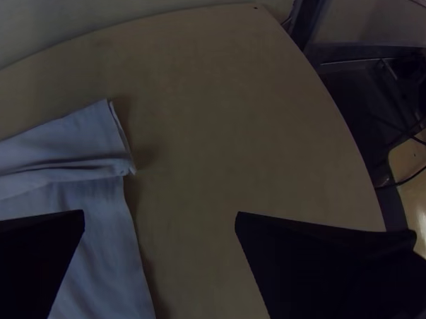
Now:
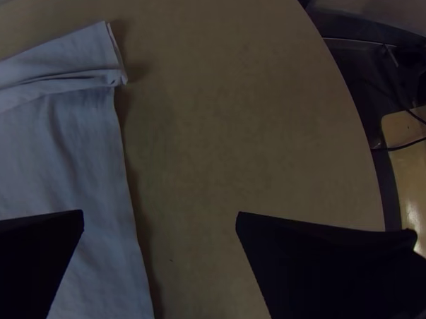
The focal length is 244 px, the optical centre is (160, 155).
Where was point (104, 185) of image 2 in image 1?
[121, 274]
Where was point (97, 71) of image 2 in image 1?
[104, 160]
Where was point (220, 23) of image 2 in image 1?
[225, 93]
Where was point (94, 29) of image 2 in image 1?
[96, 110]
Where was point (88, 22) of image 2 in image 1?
[90, 98]
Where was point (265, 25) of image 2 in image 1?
[271, 87]
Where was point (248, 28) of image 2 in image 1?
[254, 95]
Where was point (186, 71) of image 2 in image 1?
[194, 154]
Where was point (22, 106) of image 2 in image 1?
[31, 192]
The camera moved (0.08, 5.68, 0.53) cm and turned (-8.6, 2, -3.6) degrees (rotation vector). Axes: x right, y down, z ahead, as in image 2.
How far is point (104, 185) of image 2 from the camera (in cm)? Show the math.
Same point in image 1: (121, 274)
Lens distortion: too large to triangulate
Depth ≈ 24.1 cm
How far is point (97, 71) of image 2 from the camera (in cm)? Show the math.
Same point in image 1: (104, 160)
Lens distortion: too large to triangulate
Depth ≈ 25.9 cm
